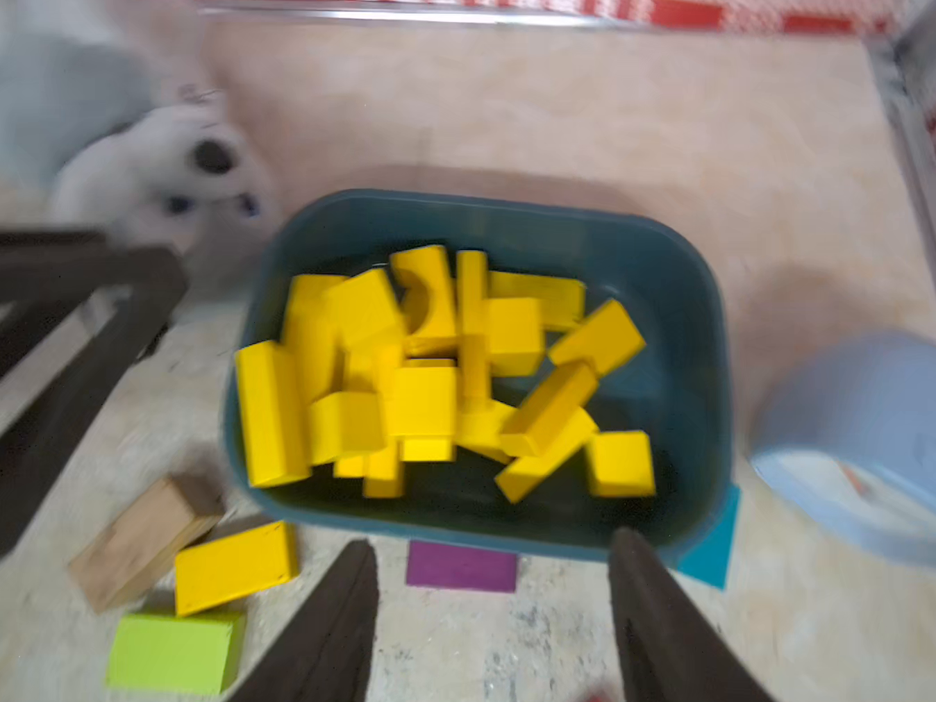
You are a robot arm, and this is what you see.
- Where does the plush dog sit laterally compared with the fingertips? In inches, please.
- Left by 9.0 inches.
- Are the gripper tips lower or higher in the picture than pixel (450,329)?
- Lower.
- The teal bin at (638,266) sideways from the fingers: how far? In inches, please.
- Right by 3.5 inches.
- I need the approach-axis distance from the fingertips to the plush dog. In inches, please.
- 8.2 inches.
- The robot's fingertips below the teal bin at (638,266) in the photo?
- Yes.
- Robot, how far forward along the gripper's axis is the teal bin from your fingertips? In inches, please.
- 7.9 inches.
